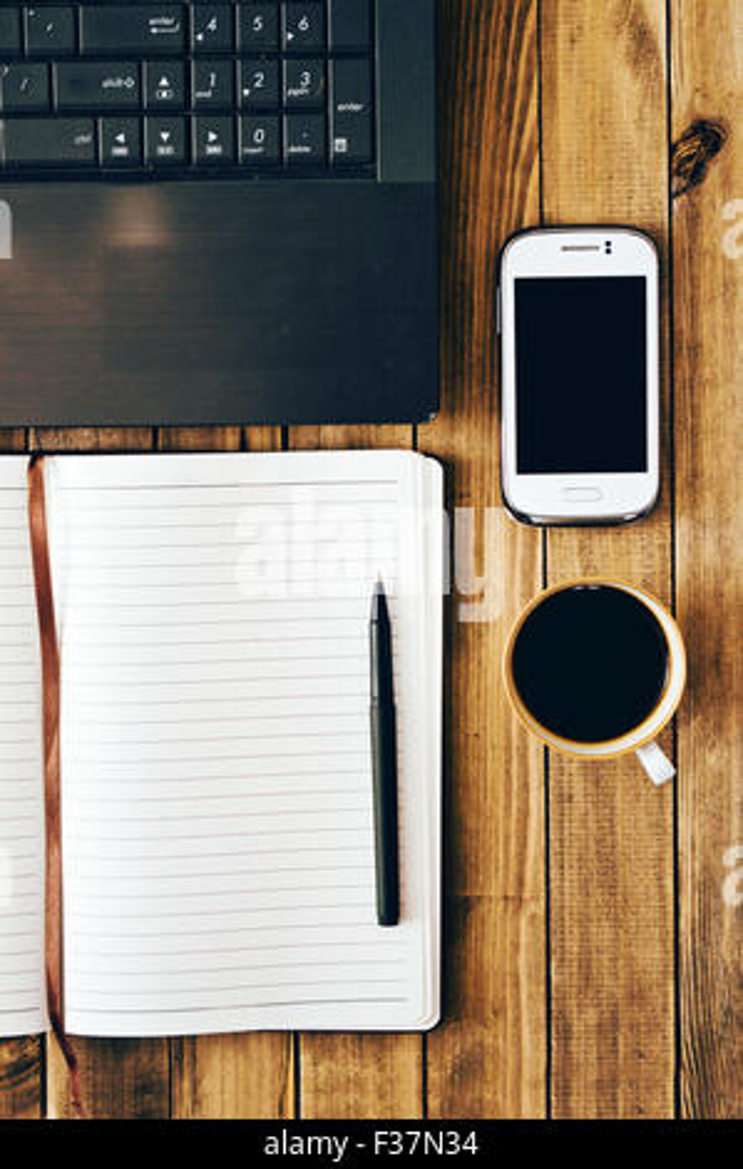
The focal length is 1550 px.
(1) how wide would u say the white smartphone seen at x=580, y=376 is
Answer in a sentence.
Solution: To grasp the white smartphone seen at x=580, y=376, the gripper must open about 2.3 inches.
(2) For my lab report, what is the width of the black pen seen at x=383, y=757? Answer in a sentence.
Solution: The estimated width of the black pen seen at x=383, y=757 is 0.3 inches.
(3) Determine the length of the lined notebook page seen at x=242, y=742. Answer in a sentence.
Solution: The span of the lined notebook page seen at x=242, y=742 along its longest direction is 8.5 inches.
(4) For the lined notebook page seen at x=242, y=742, is its width over 3 inches? (Y/N)
Solution: Y.
(5) Bigger object, the keyboard key seen at x=351, y=113 or the black pen seen at x=383, y=757? answer pls
Answer in a sentence.
Solution: Out of the keyboard key seen at x=351, y=113 and the black pen seen at x=383, y=757, the one that is bigger in person is the black pen.
(6) Please estimate the real-world length of the white smartphone seen at x=580, y=376, taking its longest visible dimension. Answer in a sentence.
Solution: At its longest, the white smartphone seen at x=580, y=376 measures roughly 4.3 inches.
